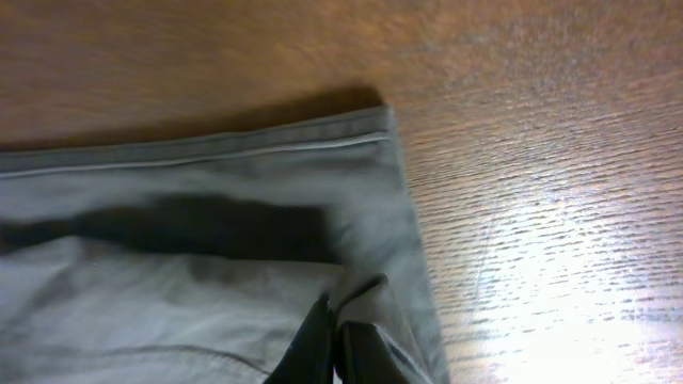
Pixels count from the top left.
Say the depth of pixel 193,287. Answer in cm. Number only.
14.1
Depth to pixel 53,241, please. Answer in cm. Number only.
14.4
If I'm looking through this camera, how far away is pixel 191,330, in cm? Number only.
15.0
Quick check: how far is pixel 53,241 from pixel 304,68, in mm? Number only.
128
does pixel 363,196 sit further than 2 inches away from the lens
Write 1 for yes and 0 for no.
1
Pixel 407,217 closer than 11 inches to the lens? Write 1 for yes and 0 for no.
1
